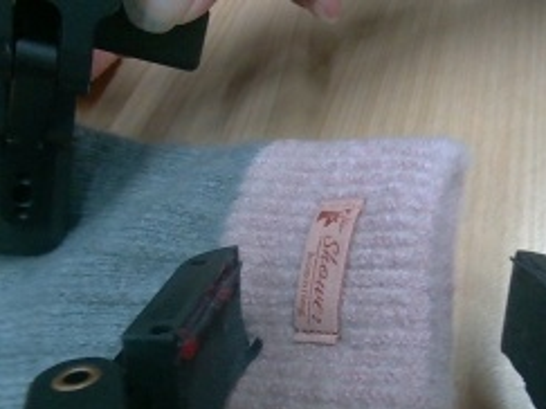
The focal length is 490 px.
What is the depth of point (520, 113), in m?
0.16
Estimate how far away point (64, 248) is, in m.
0.14
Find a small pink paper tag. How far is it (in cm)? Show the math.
Position in the image: (331, 228)
Endpoints: (312, 343), (338, 202)
Apparent size = √((338 - 312)² + (343 - 202)²) = 143 px
True size ≈ 3.1 cm
Distance from the camera = focal length · true size / apparent size = 490 · 3.1 / 143 = 10.6 cm
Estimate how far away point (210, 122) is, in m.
0.18
